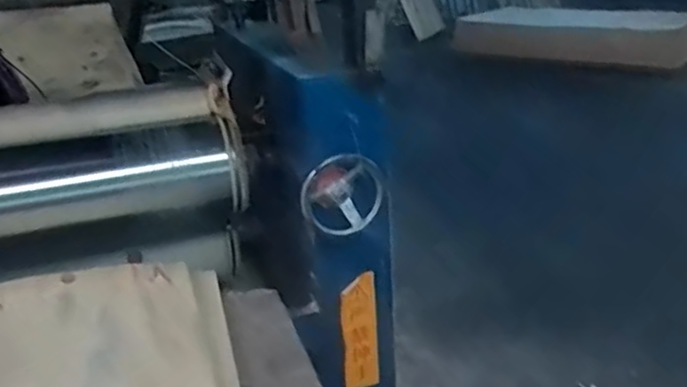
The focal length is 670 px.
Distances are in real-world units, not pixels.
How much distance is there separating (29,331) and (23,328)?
1.4 centimetres

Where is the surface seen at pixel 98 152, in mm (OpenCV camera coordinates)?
(-436, -73, 1187)

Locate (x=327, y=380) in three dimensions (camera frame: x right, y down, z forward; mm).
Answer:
(-35, 393, 1408)

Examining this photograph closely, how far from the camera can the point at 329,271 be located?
4.285 ft

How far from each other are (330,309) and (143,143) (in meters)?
0.493

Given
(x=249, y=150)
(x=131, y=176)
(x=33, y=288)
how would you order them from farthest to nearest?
(x=249, y=150), (x=131, y=176), (x=33, y=288)

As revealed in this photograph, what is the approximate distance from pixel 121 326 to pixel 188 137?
407 millimetres

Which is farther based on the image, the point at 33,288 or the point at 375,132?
the point at 375,132

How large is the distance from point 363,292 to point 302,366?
31.6 centimetres

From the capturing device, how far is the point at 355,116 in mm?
1293

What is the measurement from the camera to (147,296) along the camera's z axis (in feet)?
3.797

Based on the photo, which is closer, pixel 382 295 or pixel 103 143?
pixel 103 143

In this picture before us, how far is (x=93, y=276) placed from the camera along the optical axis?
118.3 centimetres

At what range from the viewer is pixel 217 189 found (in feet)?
4.542

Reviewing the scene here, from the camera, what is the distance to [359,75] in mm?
1229

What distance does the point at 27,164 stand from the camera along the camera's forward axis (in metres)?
1.162

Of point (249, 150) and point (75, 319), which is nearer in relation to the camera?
point (75, 319)

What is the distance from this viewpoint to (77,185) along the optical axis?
121.2cm

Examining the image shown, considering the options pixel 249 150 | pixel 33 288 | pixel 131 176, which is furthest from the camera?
pixel 249 150

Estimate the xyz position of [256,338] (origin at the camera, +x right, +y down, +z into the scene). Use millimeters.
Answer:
(-146, 242, 1116)

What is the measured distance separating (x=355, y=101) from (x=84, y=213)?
559mm

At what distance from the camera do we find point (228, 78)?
1.416m

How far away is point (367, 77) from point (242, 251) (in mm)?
648
